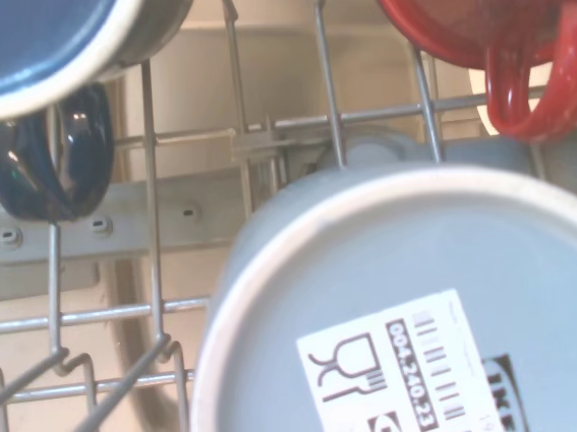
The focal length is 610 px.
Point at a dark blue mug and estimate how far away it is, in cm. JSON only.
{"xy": [36, 189], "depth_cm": 15.4}
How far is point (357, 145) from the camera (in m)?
0.212
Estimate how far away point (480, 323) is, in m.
0.090
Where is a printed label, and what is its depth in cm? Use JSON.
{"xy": [395, 372], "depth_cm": 9.0}
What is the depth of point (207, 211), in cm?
23.2
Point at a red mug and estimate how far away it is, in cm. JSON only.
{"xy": [504, 13], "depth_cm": 16.3}
